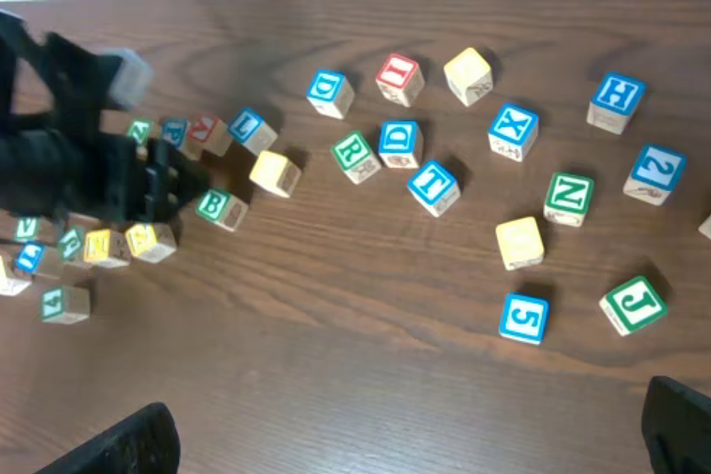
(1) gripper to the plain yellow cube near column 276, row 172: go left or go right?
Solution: left
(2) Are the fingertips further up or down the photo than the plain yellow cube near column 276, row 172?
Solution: down
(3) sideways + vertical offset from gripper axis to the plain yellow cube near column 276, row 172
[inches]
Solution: left 4.3 inches; down 1.4 inches
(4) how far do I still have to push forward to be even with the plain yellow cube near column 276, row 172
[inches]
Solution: 13.6 inches
